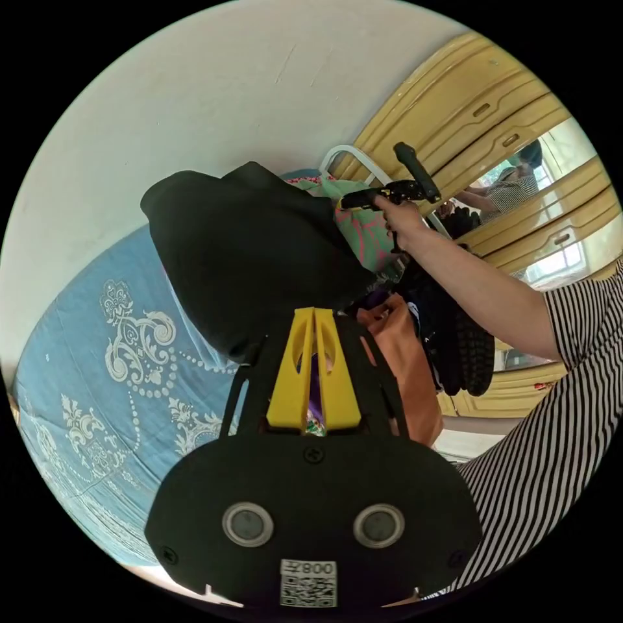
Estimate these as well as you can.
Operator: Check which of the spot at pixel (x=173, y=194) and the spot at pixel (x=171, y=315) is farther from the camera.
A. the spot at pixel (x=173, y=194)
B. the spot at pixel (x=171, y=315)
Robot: B. the spot at pixel (x=171, y=315)
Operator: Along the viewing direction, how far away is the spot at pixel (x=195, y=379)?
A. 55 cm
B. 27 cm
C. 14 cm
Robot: A. 55 cm
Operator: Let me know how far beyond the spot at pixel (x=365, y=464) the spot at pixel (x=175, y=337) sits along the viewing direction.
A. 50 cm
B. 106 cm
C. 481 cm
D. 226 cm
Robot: A. 50 cm
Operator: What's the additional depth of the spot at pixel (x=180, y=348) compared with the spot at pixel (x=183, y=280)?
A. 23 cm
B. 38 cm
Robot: A. 23 cm
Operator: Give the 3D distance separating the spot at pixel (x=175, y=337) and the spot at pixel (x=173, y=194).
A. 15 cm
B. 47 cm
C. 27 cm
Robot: B. 47 cm
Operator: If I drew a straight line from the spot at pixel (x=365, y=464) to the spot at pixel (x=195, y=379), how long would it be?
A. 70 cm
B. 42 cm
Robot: A. 70 cm
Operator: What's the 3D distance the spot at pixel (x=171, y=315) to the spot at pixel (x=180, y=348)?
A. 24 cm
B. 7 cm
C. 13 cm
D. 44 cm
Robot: C. 13 cm
